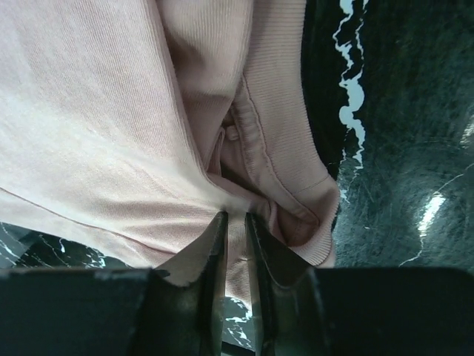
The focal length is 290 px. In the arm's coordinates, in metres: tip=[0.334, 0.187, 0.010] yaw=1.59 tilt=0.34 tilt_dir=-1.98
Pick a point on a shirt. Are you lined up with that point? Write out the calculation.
Shirt: at (110, 148)
Going straight down, the gripper lands at: (236, 218)
Offset right in the picture ≈ -0.050 m
Offset up in the picture ≈ 0.045 m
Picture right, in the arm's axes = (cos(yaw), sin(yaw)) = (cos(1.59), sin(1.59)) = (-0.019, 1.000)
Picture up, in the arm's axes = (-sin(yaw), cos(yaw)) = (-1.000, -0.019)
Move = offset right × picture right + offset up × picture up = -0.050 × (-0.019, 1.000) + 0.045 × (-1.000, -0.019) = (-0.044, -0.051) m
Goal = tip + move = (0.334, 0.187) + (-0.044, -0.051) = (0.290, 0.136) m
Length of the move = √((-0.044)² + (-0.051)²) = 0.067 m
Lined up (within 0.02 m)? 0.067 ≥ 0.02, so no
